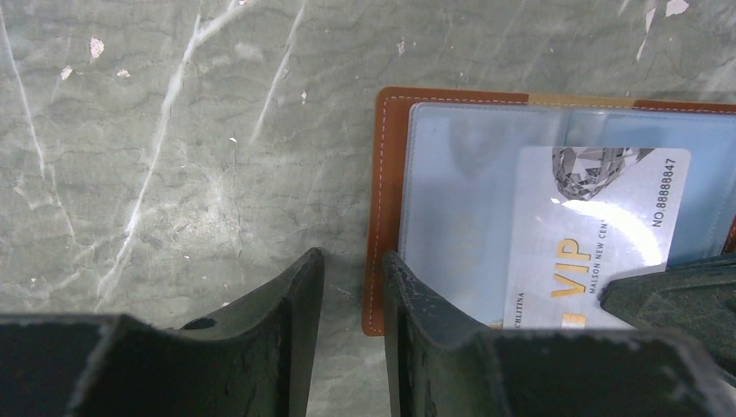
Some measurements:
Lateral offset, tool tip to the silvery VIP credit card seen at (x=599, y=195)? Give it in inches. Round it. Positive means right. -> +4
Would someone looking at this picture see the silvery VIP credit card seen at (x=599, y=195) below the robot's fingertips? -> no
